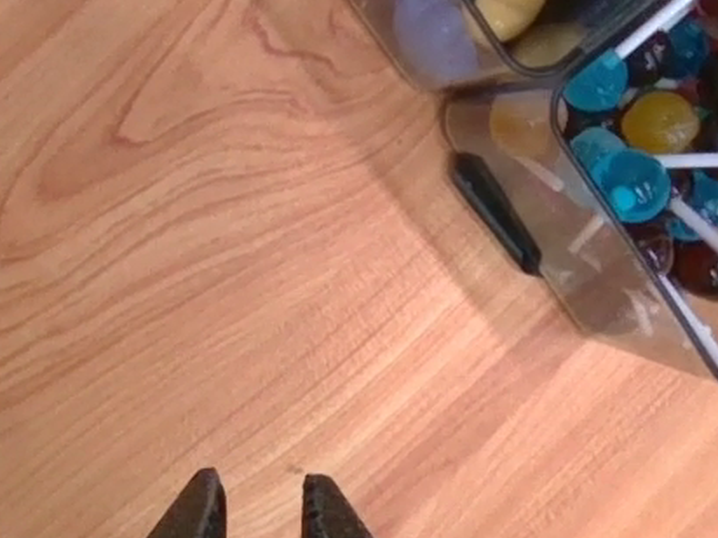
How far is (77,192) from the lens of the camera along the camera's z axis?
25.6 centimetres

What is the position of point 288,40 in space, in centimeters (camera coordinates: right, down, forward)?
(-1.7, -5.3, 26.7)

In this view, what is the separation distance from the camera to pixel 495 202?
0.895 ft

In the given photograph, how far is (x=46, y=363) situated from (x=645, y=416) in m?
0.155

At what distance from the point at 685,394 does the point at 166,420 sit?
5.41 inches

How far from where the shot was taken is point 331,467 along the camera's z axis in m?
0.278

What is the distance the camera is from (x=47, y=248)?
25.5cm

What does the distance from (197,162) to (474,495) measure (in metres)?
0.110

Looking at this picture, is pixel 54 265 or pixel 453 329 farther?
pixel 453 329

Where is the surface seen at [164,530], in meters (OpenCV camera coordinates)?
(-0.021, 0.028, 0.117)

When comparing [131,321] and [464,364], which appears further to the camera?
[464,364]

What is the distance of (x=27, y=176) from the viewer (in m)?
0.252

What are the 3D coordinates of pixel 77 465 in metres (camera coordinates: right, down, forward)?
(-0.067, 0.046, 0.260)

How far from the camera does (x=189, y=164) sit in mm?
263

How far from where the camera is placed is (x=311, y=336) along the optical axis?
0.274 meters

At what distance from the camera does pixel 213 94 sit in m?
0.263

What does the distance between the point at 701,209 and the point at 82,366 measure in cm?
14.4

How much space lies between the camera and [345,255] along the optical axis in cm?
27.5

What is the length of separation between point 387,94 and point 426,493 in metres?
0.099

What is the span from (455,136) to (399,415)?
0.227 feet
